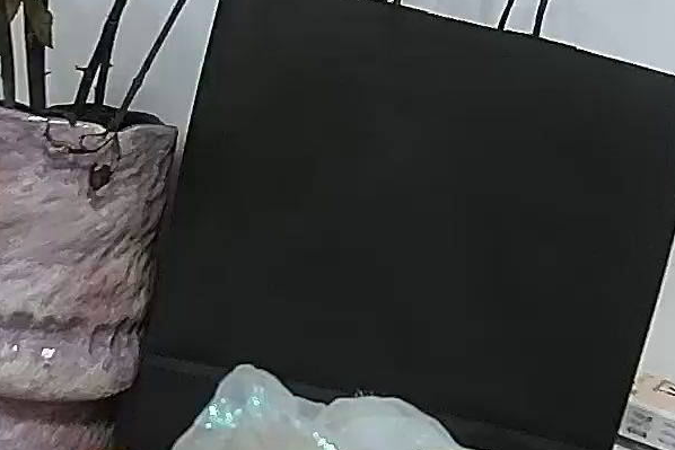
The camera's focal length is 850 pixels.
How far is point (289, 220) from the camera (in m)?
0.41
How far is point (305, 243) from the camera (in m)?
0.41
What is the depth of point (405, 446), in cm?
12.3
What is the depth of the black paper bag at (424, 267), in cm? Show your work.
Physical span ≈ 24.6 cm
Edges: (172, 207), (649, 321)
Apparent span = √((649 - 172)² + (321 - 207)²) = 490 px
Depth = focal length × physical span / apparent span = 850 × 24.6 / 490 = 42.7 cm
